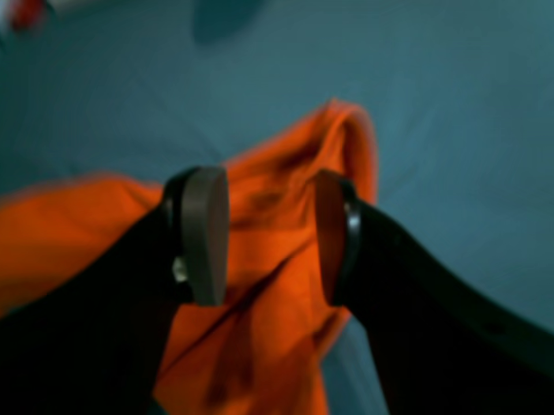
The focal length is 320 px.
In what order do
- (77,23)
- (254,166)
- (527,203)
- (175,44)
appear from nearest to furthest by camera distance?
(527,203), (254,166), (175,44), (77,23)

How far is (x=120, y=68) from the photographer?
29.1cm

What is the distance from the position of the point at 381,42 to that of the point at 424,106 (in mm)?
51

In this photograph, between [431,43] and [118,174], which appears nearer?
[431,43]

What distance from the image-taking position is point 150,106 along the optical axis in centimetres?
26.9

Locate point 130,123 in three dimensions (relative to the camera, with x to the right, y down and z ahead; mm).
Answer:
(-129, -74, 275)

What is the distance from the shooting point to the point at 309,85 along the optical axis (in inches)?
8.50

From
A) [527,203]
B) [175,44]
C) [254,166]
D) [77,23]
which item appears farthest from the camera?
[77,23]

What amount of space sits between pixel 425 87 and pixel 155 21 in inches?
9.50

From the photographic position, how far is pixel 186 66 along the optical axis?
0.261m

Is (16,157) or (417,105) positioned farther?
(16,157)

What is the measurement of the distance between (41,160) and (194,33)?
20.4cm

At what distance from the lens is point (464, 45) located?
7.19 inches

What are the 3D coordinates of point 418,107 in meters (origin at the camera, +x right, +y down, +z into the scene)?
(0.083, -0.059, 0.188)

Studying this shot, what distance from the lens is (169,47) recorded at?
0.891 feet

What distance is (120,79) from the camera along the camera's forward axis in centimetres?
28.8

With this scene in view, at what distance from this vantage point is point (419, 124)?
18.7 centimetres

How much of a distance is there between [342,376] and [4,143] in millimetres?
417

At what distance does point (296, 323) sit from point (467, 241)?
0.339 ft

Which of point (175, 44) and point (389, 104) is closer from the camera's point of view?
point (389, 104)

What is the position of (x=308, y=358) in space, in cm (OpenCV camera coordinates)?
(1.8, 8.7, 18.2)

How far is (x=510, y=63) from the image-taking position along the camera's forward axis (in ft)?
0.567

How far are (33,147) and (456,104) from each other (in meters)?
0.383
